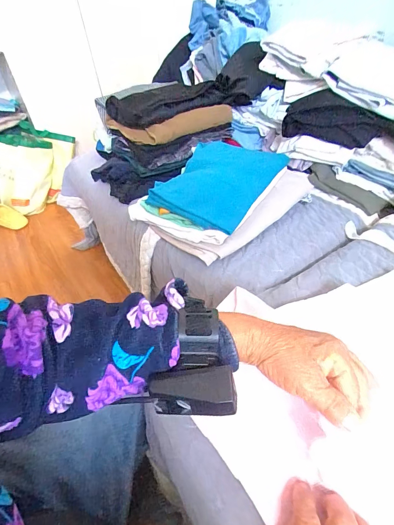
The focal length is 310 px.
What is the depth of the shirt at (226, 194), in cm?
62.6
